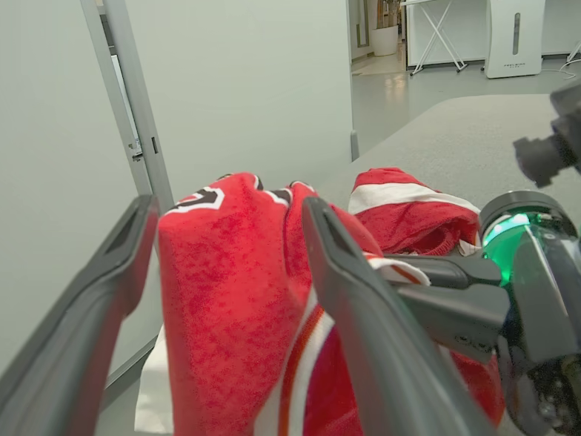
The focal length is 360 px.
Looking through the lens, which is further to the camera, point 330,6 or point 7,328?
point 330,6

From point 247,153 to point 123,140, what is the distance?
0.379 m

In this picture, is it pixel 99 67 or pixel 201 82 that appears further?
pixel 201 82

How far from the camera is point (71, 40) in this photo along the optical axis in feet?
1.715

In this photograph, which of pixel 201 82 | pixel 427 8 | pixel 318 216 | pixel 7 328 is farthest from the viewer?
pixel 427 8

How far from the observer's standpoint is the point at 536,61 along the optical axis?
3.015 metres

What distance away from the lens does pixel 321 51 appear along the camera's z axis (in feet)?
3.910

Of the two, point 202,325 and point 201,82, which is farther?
point 201,82

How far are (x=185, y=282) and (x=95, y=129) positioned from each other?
0.599 metres

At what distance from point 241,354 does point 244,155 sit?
0.872 metres

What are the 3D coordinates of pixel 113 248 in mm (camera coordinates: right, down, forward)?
(-41, 7, 79)

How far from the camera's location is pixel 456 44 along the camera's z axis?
137.79 inches

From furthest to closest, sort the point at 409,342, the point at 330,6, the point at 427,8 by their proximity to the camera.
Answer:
the point at 427,8
the point at 330,6
the point at 409,342

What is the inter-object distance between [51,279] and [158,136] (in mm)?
339

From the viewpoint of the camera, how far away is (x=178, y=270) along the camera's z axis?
0.351 ft

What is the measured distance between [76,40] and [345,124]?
104.2 cm

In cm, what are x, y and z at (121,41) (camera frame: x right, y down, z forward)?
(-30.6, -32.6, 60.2)

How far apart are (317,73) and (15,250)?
100.6 cm

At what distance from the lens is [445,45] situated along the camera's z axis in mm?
3542

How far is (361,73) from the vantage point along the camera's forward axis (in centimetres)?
410.2

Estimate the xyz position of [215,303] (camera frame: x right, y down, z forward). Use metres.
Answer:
(-0.021, 0.024, 0.103)

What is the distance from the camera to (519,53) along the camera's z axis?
3.017m

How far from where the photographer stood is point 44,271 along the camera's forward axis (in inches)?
21.61
